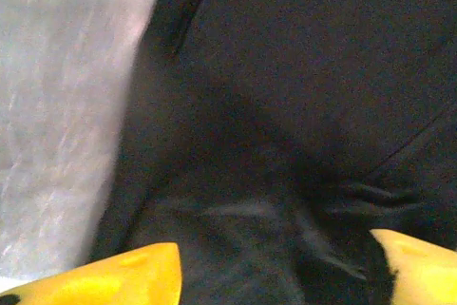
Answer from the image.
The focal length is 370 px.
Along the gripper frame's vertical axis, how far is the black cloth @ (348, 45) from where the gripper points, in cm?
Answer: According to the wrist camera, the black cloth sits relative to the claw's center line at 2 centimetres up.
In which direction and by how much should the end effector translate sideways to align with the black cloth, in cm?
Answer: The lateral move that lines the hand up with the black cloth is 4 centimetres to the right.
Teleop check — nudging the hand 23 centimetres forward, would it still be short of the black cloth? Yes or no?
Answer: no
